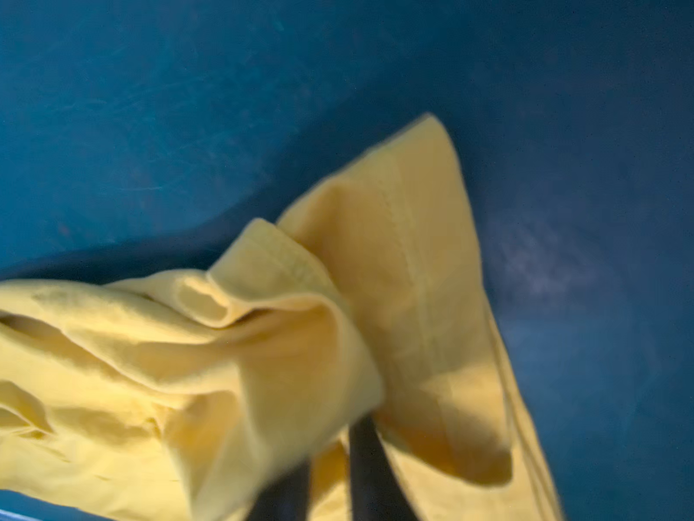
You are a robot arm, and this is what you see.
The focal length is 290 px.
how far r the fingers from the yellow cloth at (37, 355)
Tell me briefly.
That's about 17.5 cm.
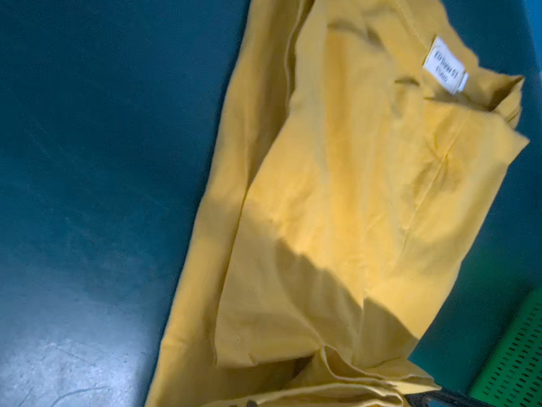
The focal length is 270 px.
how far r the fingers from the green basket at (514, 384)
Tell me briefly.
That's about 43.9 cm.
